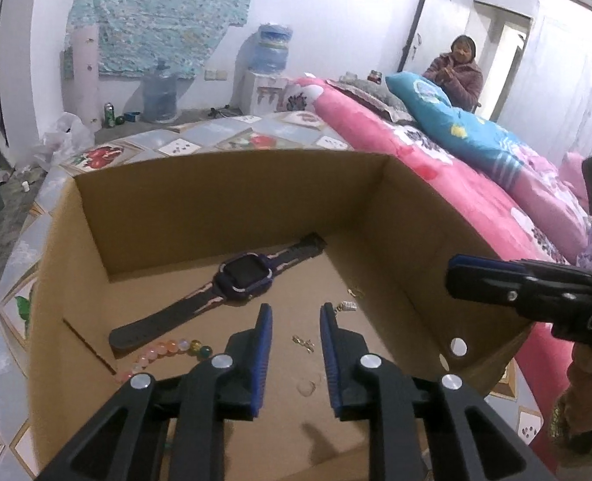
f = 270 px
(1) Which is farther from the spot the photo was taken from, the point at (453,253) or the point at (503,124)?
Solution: point at (503,124)
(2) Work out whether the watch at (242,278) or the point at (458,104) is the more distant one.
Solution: point at (458,104)
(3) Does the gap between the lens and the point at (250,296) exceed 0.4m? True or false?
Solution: False.
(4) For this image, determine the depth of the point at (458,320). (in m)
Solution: 0.211
